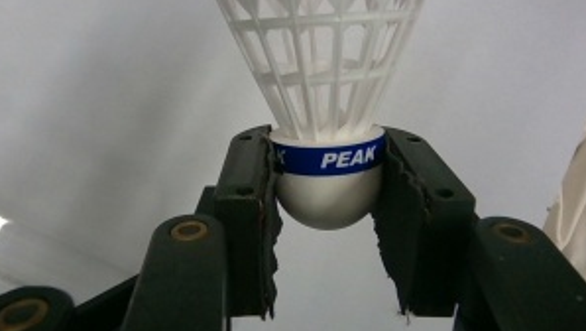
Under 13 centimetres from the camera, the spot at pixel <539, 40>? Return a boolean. false
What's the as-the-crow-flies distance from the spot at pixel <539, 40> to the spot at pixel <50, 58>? About 29.1 centimetres, straight-line.
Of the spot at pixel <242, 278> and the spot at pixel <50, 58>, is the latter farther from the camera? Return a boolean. true
